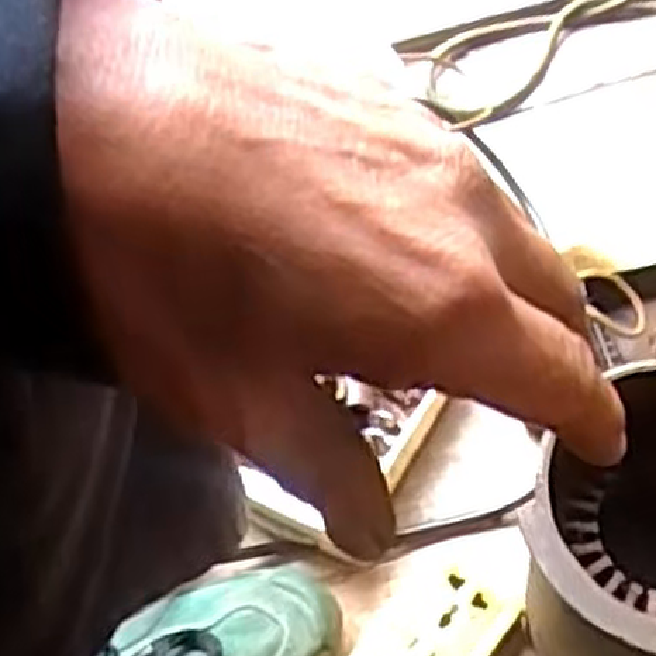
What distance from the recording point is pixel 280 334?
20.7 cm

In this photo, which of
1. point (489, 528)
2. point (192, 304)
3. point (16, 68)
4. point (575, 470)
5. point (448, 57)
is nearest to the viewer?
point (16, 68)

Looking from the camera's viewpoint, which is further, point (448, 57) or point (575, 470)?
point (448, 57)

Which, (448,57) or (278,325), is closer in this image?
(278,325)

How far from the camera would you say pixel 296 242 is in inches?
7.84

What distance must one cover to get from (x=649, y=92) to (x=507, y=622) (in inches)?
17.55

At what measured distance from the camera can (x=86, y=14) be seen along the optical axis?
0.197m

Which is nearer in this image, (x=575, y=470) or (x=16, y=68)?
(x=16, y=68)

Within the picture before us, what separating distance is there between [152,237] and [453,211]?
5.8 centimetres

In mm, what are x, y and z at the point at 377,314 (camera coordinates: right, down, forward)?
(9, -3, 204)

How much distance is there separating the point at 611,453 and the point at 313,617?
16.15 inches

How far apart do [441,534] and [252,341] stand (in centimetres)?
50.5

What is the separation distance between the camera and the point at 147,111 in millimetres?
192

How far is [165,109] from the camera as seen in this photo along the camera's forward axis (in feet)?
0.633

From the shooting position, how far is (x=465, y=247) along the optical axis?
210 mm

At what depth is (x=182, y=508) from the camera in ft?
1.582

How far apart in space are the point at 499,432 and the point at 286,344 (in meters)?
0.527

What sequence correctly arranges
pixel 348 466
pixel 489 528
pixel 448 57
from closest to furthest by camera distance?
pixel 348 466 < pixel 489 528 < pixel 448 57

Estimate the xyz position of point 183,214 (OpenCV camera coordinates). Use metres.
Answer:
(-0.025, -0.020, 0.195)

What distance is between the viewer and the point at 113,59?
7.57 inches

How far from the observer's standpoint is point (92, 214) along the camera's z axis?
0.630 ft

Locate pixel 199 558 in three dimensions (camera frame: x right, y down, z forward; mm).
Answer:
(-57, 102, 513)

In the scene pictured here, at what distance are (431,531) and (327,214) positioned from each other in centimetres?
51.6
